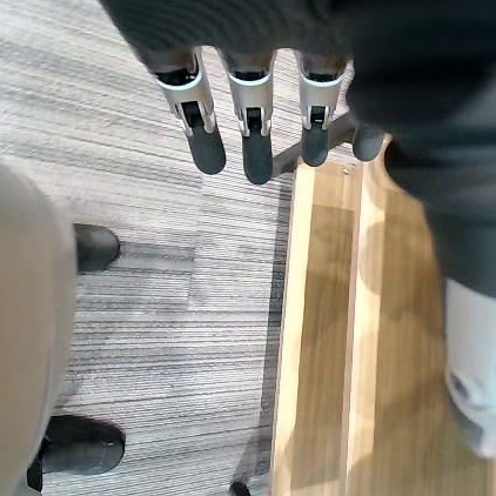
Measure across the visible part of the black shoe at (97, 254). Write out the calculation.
Actual size: about 6.2 cm
Edge pixels: (96, 226), (99, 271)
Size in pixels = sqrt((99 - 96)^2 + (271 - 226)^2) = 45 px
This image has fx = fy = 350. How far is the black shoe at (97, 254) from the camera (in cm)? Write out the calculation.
Distance = focal length * actual size / size in pixels = 350 * 6.2 / 45 = 48.2 cm
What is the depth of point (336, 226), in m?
0.543
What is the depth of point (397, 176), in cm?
6.3
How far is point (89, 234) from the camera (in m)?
0.486
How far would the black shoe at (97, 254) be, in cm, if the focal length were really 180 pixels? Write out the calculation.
Distance = focal length * actual size / size in pixels = 180 * 6.2 / 45 = 24.8 cm
